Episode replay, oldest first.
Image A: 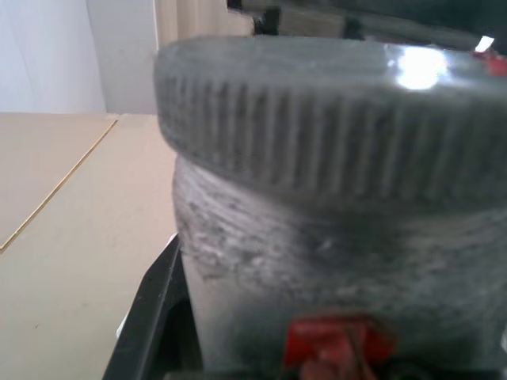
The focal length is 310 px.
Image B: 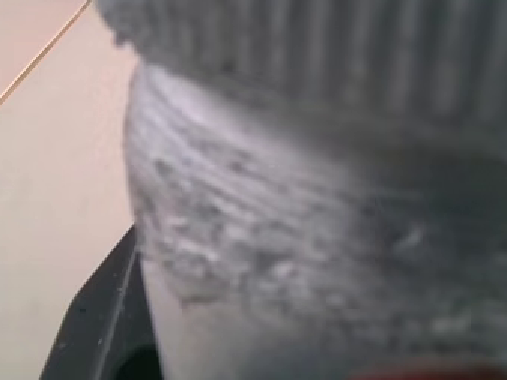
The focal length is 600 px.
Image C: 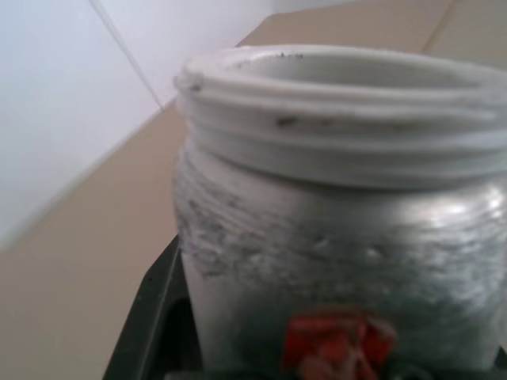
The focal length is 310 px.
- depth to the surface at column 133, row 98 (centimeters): 52.6
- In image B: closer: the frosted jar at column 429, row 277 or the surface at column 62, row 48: frosted jar at column 429, row 277
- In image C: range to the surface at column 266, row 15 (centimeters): 73.4
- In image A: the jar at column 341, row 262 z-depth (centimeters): 5.8
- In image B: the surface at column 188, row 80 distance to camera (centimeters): 6.1
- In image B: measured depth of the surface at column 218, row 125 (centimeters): 6.0
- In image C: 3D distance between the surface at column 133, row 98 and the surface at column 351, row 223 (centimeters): 52.7
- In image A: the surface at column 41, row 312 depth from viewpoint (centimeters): 23.3
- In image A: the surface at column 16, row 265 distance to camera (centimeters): 27.2
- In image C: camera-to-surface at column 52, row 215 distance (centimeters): 46.0
